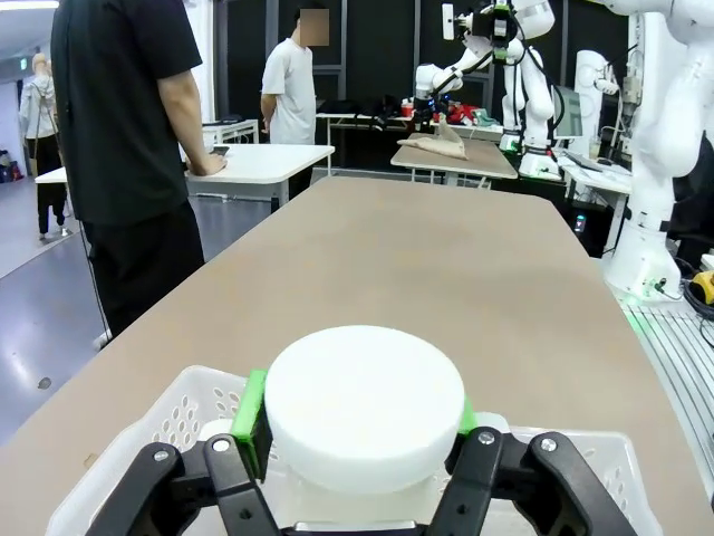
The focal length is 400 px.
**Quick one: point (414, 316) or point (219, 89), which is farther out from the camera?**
Point (219, 89) is deeper.

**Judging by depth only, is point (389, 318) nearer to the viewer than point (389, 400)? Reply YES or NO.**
NO.

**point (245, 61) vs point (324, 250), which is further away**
It would be point (245, 61).

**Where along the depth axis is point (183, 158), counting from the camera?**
It's 113.4 centimetres away.

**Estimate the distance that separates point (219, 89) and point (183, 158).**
Approximately 496.6 centimetres.

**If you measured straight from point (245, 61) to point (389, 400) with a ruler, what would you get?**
Estimated: 596.2 centimetres.

